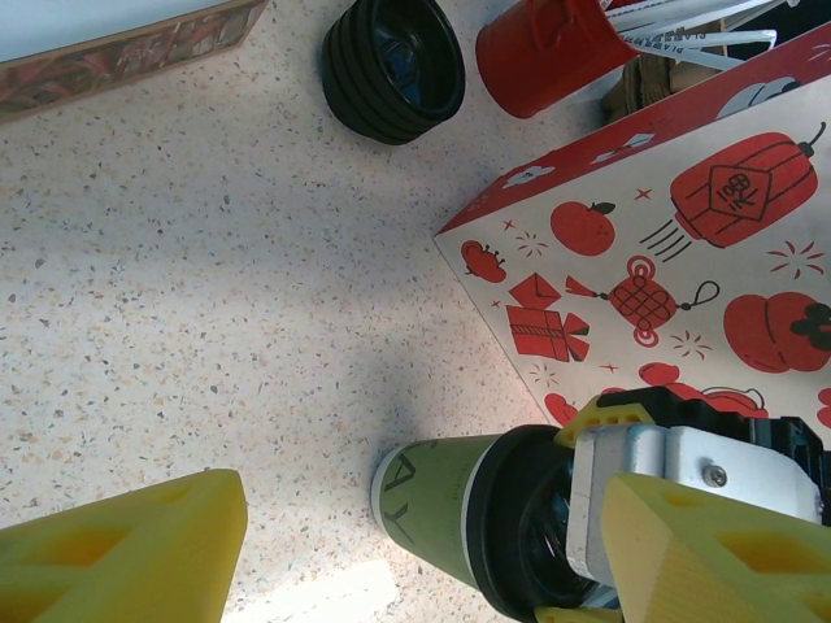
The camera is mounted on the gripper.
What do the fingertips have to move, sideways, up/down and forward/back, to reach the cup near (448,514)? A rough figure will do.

Right: 12 millimeters, down: 115 millimeters, forward: 96 millimeters.

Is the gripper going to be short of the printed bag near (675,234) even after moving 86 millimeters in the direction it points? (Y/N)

Y.

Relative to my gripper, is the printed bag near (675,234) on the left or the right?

Right.

